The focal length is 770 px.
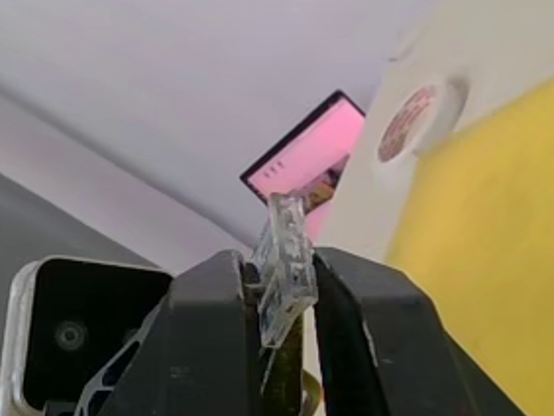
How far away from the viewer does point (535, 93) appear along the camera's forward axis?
1.637ft

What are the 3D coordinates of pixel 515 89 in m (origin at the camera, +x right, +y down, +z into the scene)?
(0.169, -0.085, 0.567)

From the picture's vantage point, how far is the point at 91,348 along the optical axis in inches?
7.66

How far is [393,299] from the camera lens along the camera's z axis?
79 mm

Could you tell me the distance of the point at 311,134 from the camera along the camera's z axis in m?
1.176

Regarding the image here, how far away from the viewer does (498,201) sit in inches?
18.09

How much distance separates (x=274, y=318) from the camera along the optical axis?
0.091 metres

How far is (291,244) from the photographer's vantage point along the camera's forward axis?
0.095 m

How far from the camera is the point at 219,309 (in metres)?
0.077

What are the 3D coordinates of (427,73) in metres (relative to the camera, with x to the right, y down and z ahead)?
(0.137, -0.125, 0.731)

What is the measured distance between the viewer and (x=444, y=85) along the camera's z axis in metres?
0.663

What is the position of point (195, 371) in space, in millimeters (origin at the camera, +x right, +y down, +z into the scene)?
(-7, 14, 67)
